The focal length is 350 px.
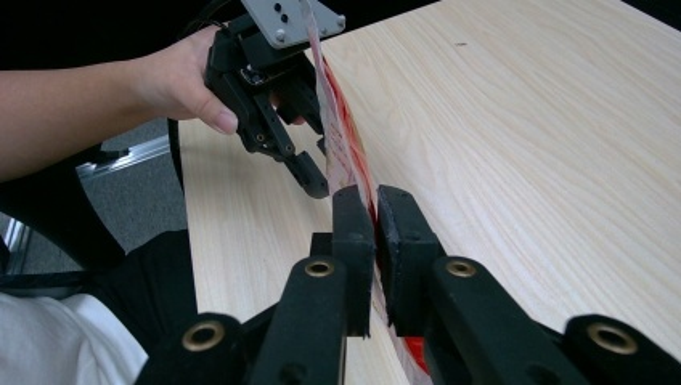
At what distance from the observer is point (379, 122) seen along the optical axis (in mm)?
393

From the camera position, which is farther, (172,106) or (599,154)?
(599,154)

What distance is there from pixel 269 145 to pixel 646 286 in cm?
29.9

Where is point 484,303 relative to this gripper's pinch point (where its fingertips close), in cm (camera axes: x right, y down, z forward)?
(1.6, 1.3, -5.2)

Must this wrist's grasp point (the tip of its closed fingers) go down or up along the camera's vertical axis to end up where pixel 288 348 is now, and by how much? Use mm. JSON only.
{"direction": "down", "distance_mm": 16}

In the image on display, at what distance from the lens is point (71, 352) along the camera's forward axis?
28.3 cm

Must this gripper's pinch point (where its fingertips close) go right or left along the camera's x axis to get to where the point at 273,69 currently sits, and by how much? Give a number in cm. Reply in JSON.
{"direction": "left", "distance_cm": 5.6}

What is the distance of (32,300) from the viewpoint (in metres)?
0.325

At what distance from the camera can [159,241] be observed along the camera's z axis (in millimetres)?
457

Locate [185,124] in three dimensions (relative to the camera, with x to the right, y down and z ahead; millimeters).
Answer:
(-197, -87, 444)

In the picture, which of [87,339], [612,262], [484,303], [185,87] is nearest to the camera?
[484,303]

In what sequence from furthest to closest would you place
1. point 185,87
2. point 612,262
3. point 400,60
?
point 400,60, point 612,262, point 185,87

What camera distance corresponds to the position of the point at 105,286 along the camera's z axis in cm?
39.0

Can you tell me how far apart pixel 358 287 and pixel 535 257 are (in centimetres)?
25.9

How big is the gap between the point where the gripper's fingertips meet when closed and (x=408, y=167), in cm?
24.9

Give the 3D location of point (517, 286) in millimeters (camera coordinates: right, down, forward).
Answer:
(140, 74, 273)

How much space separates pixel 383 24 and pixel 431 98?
17.1cm

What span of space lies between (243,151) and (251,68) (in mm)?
171

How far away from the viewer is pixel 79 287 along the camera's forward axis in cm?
38.6

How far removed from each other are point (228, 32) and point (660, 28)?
497 mm

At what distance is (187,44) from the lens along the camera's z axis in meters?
0.255

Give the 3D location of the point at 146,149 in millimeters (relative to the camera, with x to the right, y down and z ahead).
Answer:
(-715, -156, 1288)

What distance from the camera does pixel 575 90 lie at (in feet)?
1.238

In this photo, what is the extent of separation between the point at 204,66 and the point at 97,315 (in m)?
0.275

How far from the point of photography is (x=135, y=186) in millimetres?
1226

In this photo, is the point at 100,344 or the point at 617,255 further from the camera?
the point at 100,344

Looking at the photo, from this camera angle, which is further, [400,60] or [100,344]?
[400,60]
